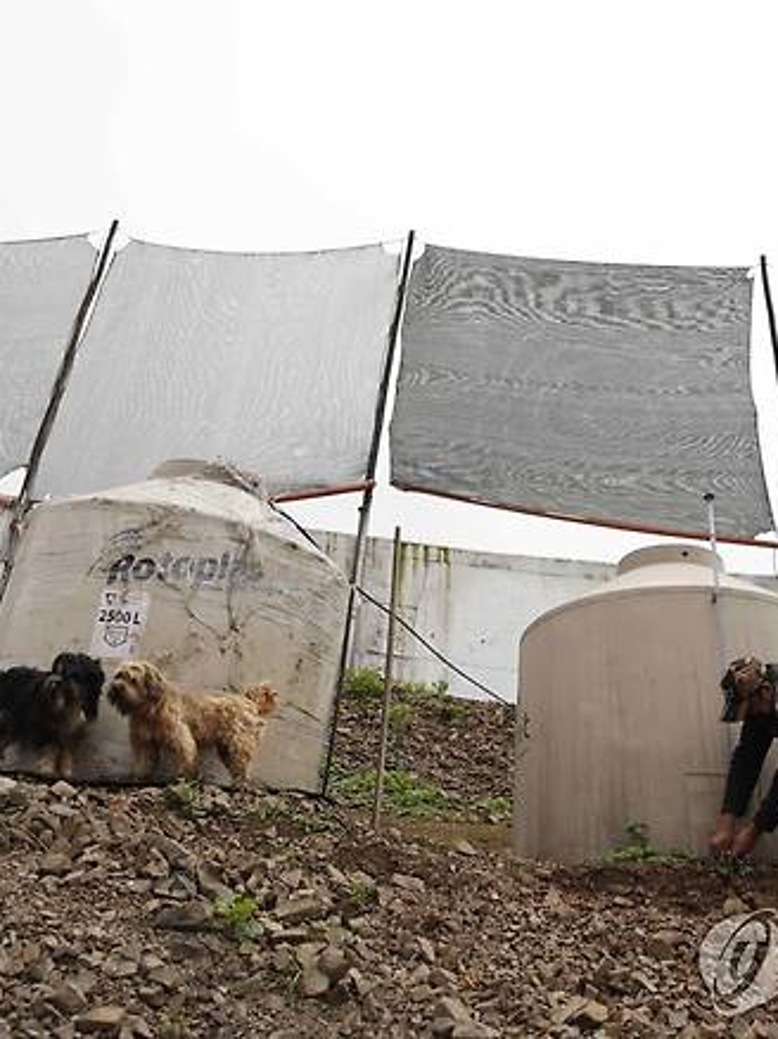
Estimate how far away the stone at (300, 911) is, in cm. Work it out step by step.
Edges: (273, 916), (325, 902)
Real span ~ 20.8 cm
Span in pixels = sqrt((325 - 273)**2 + (916 - 902)**2) = 54 px
Focal length ~ 1100 px
Distance = focal length * real span / span in pixels = 1100 * 20.8 / 54 = 423.7 cm
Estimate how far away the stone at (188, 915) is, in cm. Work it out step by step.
Edges: (153, 918), (216, 918)
Real span ~ 22.8 cm
Span in pixels = 216 - 153 = 63 px
Distance = focal length * real span / span in pixels = 1100 * 22.8 / 63 = 398.1 cm
